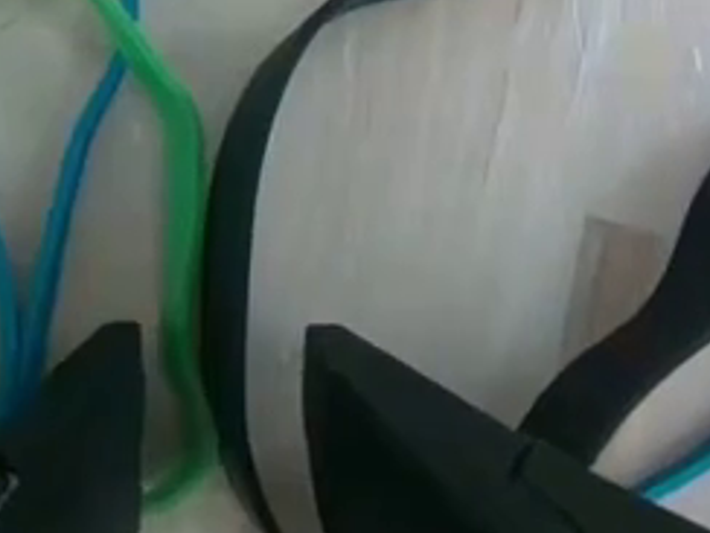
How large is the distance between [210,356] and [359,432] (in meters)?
0.027

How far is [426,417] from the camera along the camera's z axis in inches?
3.38

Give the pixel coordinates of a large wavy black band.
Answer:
(242, 278)

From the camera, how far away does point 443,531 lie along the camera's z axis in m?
0.076

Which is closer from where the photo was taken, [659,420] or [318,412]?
[318,412]

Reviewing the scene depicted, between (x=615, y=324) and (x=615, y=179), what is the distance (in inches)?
0.74

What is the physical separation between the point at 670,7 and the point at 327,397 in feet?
0.249

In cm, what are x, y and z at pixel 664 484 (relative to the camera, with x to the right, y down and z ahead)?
(3.8, 2.7, 13.2)

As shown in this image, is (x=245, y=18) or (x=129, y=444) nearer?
(x=129, y=444)

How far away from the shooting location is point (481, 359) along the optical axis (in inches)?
4.91

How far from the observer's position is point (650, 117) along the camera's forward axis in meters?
0.135

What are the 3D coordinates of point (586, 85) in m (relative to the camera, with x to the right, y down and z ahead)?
(0.029, -0.024, 0.132)

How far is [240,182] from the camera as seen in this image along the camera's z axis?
0.112 m

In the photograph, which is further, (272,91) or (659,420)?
(659,420)

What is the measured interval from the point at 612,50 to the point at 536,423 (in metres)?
0.050

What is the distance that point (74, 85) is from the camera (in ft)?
0.350

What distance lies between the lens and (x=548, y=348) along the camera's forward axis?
0.421 feet

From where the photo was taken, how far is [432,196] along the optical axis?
123 millimetres
